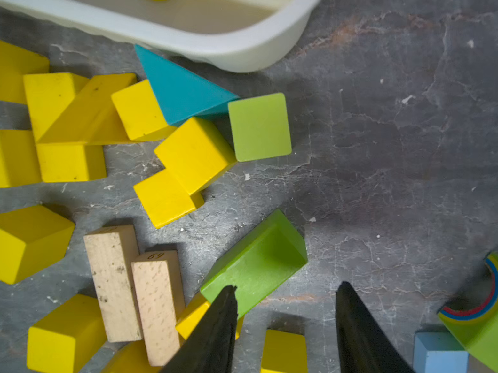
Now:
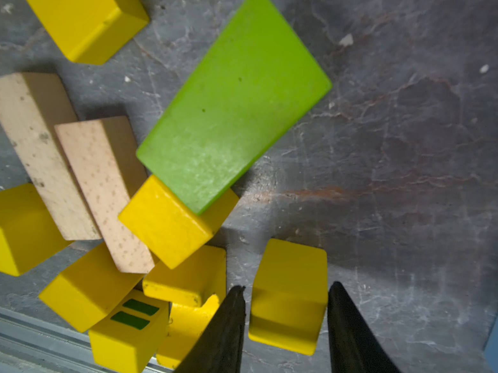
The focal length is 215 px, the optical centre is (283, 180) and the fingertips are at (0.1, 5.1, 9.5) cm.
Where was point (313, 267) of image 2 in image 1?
[297, 349]
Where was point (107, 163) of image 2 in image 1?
[164, 286]
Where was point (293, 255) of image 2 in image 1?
[283, 341]
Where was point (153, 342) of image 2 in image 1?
out of view
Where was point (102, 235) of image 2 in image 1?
[144, 336]
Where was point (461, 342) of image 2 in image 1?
out of view
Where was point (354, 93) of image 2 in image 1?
[317, 243]
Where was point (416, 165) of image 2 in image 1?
[353, 281]
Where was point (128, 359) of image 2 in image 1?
out of view
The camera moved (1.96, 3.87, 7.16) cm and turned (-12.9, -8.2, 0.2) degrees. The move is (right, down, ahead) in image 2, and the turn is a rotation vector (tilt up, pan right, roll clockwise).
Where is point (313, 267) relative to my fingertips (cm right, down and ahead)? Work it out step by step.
Same point in image 1: (297, 349)
Lens distortion: small, but non-square pixels can throw off triangulation
Depth ≈ 9.8 cm
Right of the camera ≈ 1.4 cm
Down from the camera ≈ 3.7 cm
Offset = (right, down, depth) − fingertips = (1.4, 3.7, 9.8) − (0.1, 5.1, 9.5) = (1.3, -1.4, 0.3) cm
Between the fingers? maybe
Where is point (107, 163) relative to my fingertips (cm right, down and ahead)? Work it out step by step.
Same point in image 1: (164, 286)
Lens distortion: small
With the camera's turn undone = (164, 286) rotated by (12.9, 8.2, -0.2) degrees = (209, 227)
Disparity in x = 209 − 107 = 102 px
Pixels from centre = 209 − 283 = -74 px
Depth = (focal length × move right − pixels from centre × move ahead) / disparity = (215 × 1.96 − (-74) × 7.16) / 102 = (421.4 − (-529.84)) / 102 = 951.24 / 102 = 9.3 cm
Right of the camera = (x − centre x) × depth / focal length = (107 − 283) × 9.3 / 215 = -7.6 cm
Down from the camera = (y − centre y) × depth / focal length = (163 − 180) × 9.3 / 215 = -0.7 cm
Offset = (right, down, depth) − fingertips = (-7.6, -0.7, 9.3) − (0.1, 5.1, 9.5) = (-7.7, -5.8, -0.2) cm
Between the fingers? no
